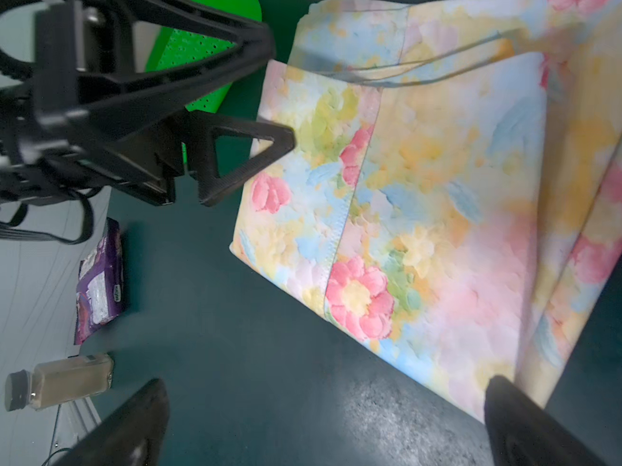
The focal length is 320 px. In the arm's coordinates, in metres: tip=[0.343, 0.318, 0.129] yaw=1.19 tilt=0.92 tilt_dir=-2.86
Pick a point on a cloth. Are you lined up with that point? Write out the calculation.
Cloth: pixel (395, 223)
Where the gripper would land if it went straight down: (433, 356)
Offset right in the picture ≈ -0.014 m
Offset up in the picture ≈ 0.067 m
Picture right, in the arm's axes = (cos(yaw), sin(yaw)) = (cos(1.19), sin(1.19)) = (0.372, 0.928)
Picture up, in the arm's axes = (-sin(yaw), cos(yaw)) = (-0.928, 0.372)
Move = offset right × picture right + offset up × picture up = -0.014 × (0.372, 0.928) + 0.067 × (-0.928, 0.372) = (-0.067, 0.012) m
Goal = tip + move = (0.343, 0.318) + (-0.067, 0.012) = (0.276, 0.330) m
Length of the move = √((-0.067)² + 0.012²) = 0.068 m
Lined up (within 0.02 m)? 0.068 ≥ 0.02, so no
